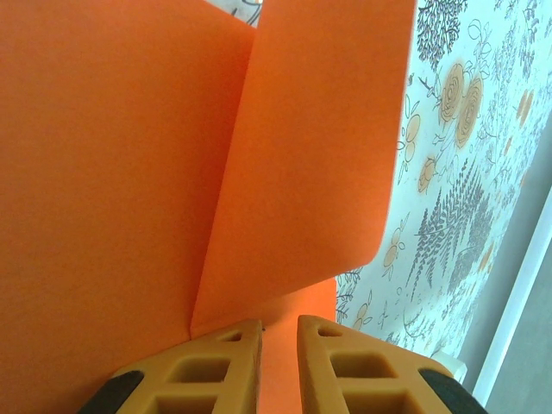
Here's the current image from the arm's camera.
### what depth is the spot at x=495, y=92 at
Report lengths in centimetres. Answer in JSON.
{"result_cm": 22.4}

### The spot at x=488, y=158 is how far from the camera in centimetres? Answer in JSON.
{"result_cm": 27.3}

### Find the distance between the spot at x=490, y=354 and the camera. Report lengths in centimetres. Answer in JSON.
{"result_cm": 63.6}

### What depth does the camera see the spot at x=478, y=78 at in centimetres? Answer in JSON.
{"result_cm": 18.5}

